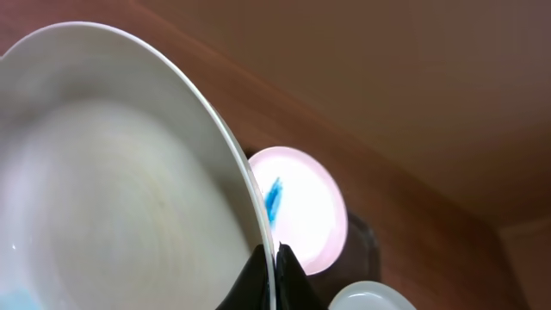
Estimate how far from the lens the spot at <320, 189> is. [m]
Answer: It's 0.453 m away.
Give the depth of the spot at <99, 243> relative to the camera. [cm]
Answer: Looks like 13.4 cm.
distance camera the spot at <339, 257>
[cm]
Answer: Approximately 42.4 cm.
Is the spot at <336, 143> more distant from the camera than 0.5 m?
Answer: Yes
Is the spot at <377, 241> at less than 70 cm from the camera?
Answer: Yes
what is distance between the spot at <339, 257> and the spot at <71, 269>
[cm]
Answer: Roughly 36.3 cm.
